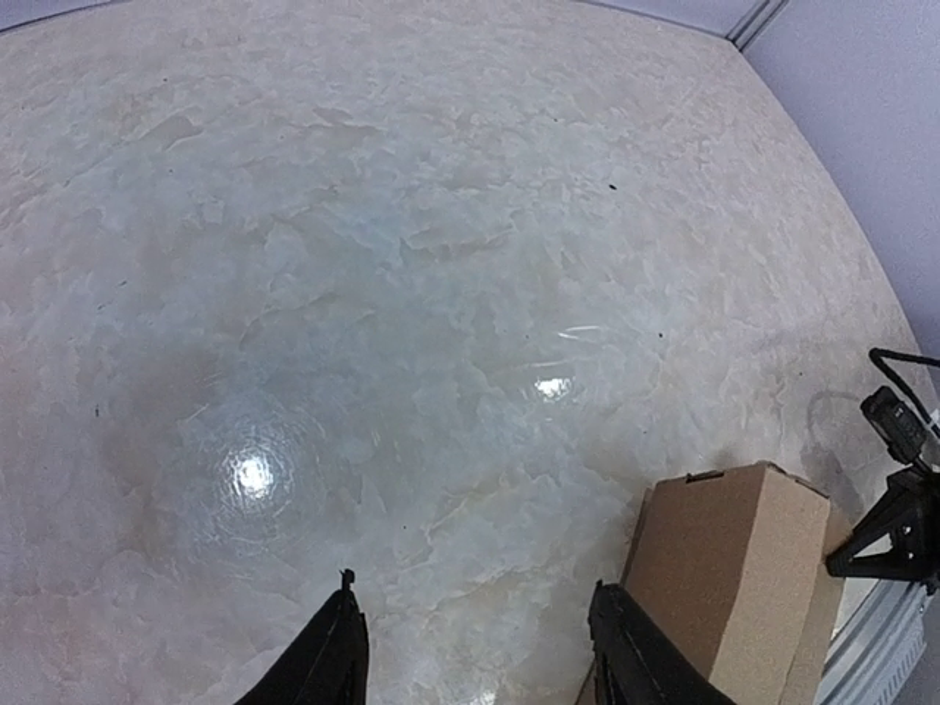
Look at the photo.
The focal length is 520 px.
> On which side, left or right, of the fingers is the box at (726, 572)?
It's right for the box at (726, 572).
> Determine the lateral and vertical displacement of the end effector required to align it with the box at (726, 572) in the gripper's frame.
Move 0.115m right and 0.092m down.
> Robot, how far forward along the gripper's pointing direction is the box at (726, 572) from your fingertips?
0.075m or so.
